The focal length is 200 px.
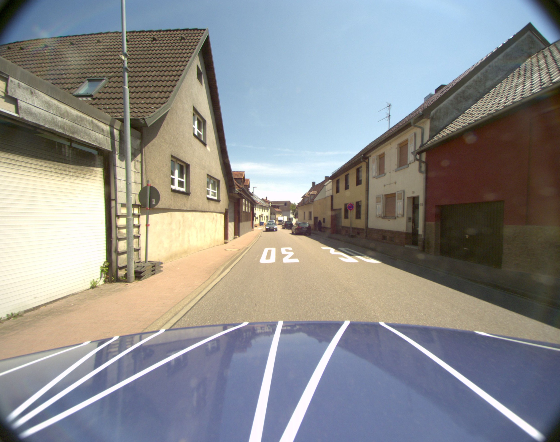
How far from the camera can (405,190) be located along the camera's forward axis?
10.3 m

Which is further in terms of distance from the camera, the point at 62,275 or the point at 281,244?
the point at 281,244

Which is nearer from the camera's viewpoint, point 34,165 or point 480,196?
point 34,165

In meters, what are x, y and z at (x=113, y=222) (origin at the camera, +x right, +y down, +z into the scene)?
(-3.96, -0.01, 4.64)

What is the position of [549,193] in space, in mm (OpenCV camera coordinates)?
(6768, -761, 4963)

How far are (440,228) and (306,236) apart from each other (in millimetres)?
13258

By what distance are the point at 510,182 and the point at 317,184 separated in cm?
3401

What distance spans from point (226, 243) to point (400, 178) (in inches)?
446

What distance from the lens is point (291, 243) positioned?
14.0m

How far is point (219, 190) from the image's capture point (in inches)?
450

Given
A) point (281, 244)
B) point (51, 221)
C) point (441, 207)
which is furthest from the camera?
point (281, 244)

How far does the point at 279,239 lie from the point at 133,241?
43.8 feet

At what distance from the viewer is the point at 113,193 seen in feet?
15.1

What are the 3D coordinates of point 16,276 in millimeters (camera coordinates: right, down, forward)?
(-4183, 837, 3105)

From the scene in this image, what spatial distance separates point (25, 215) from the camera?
325 cm

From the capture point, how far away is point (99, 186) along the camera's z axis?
442 centimetres

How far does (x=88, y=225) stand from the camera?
4.21 metres

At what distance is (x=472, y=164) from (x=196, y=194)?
413 inches

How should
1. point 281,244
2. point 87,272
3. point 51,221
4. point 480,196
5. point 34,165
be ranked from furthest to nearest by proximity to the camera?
point 281,244
point 480,196
point 87,272
point 51,221
point 34,165

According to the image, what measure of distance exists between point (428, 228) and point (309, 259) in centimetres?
556

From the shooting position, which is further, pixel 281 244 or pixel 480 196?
pixel 281 244

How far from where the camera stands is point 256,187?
38310mm

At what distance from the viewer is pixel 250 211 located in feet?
83.7
